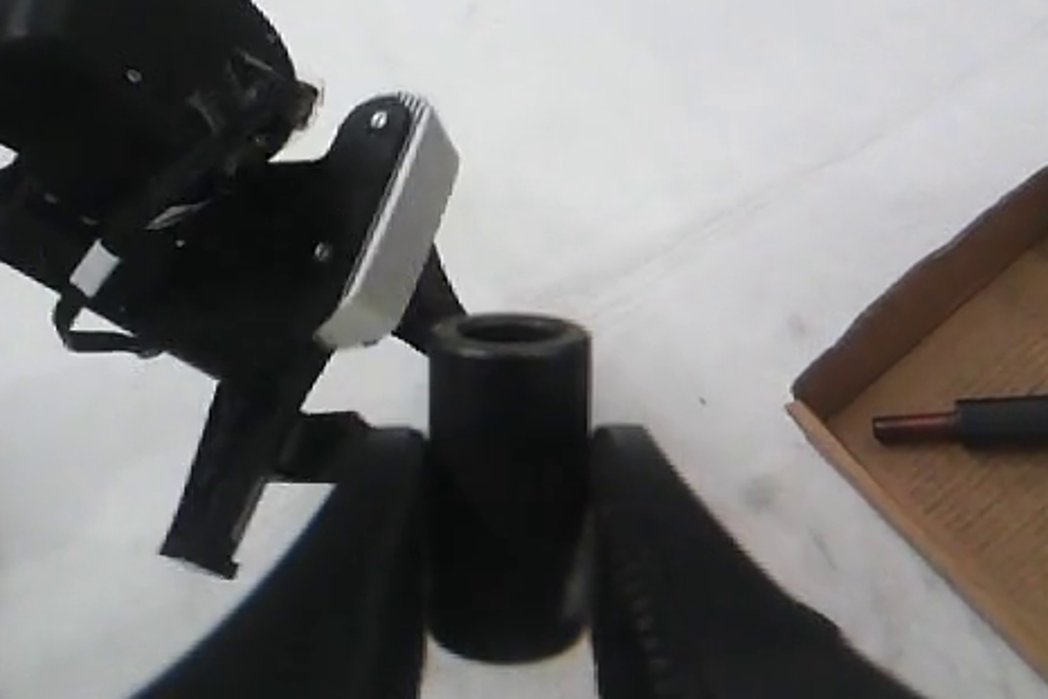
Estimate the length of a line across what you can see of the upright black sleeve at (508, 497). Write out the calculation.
Physical size ≈ 3.5 cm
Edge pixels: (508, 313), (508, 661)
Apparent size = 661 − 313 = 348 px
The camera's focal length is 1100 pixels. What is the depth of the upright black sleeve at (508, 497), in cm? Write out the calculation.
Distance = focal length × physical size ÷ apparent size = 1100 × 3.5 ÷ 348 = 11.1 cm
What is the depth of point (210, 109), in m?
0.277
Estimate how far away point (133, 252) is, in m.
0.293
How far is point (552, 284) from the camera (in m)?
0.534
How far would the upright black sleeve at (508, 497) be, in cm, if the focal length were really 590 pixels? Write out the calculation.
Distance = focal length × physical size ÷ apparent size = 590 × 3.5 ÷ 348 = 5.9 cm
